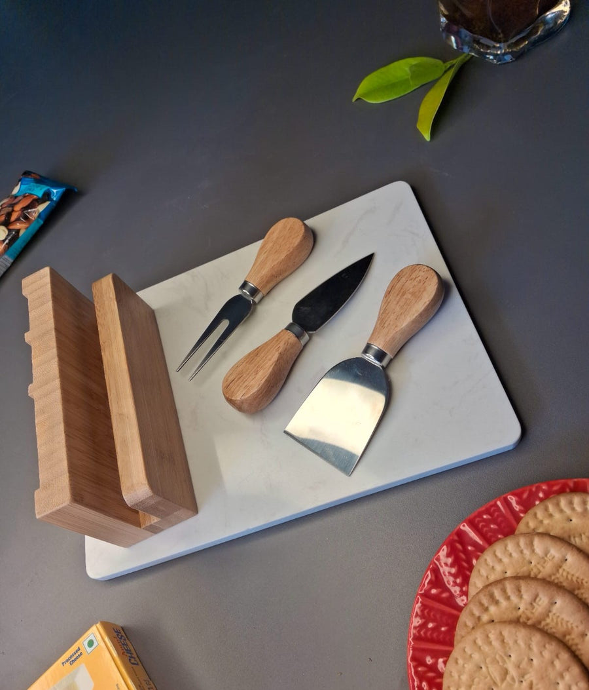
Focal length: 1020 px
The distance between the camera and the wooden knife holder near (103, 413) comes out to twenty-three inches.
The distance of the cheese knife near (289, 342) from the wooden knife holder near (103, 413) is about four inches.
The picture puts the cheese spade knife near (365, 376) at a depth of twenty-two inches.
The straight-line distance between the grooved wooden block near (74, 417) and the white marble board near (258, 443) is four inches.
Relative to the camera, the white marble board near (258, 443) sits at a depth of twenty-three inches.
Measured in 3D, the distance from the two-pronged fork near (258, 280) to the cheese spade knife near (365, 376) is four inches.
